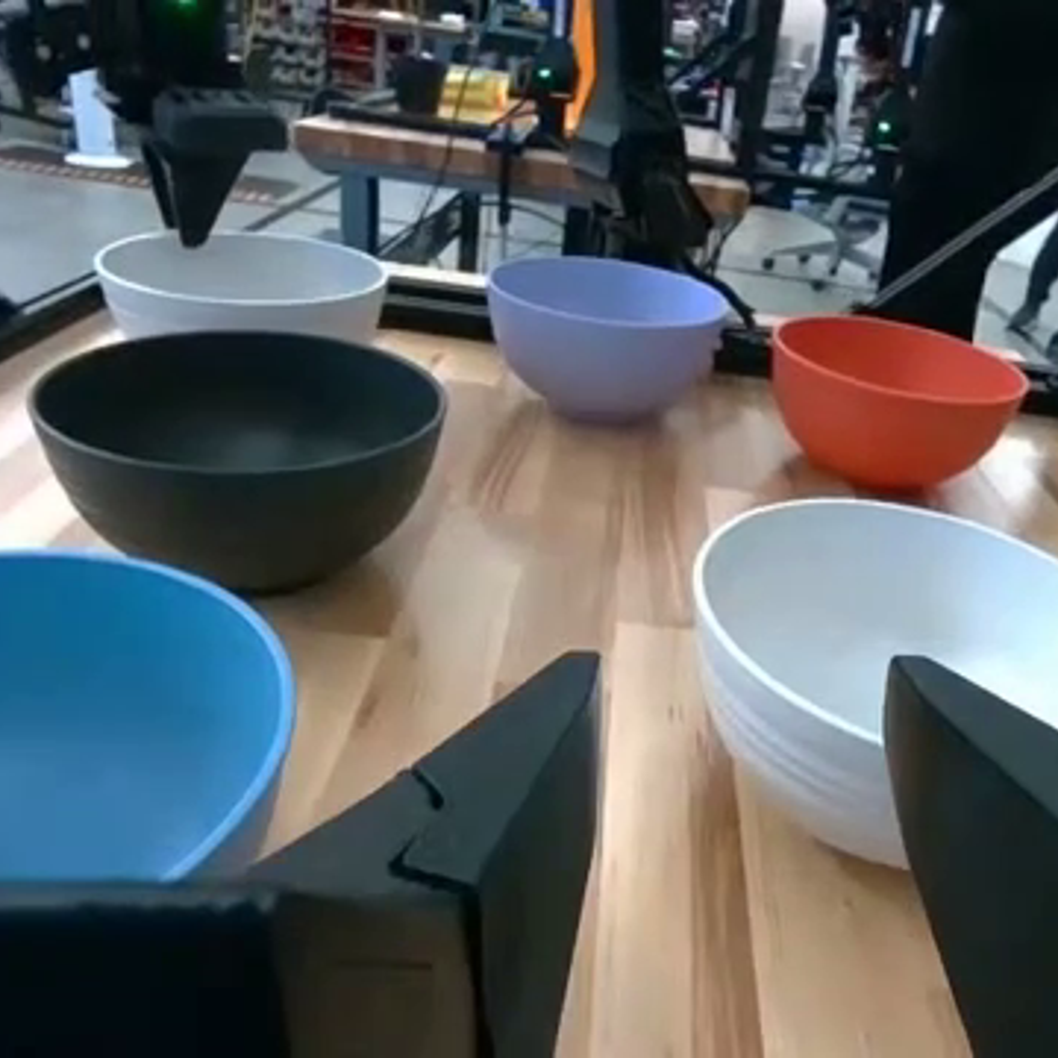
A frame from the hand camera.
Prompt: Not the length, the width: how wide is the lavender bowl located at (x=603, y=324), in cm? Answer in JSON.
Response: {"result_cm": 12.6}

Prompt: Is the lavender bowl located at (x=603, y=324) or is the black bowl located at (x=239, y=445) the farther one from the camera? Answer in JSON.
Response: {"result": "lavender bowl"}

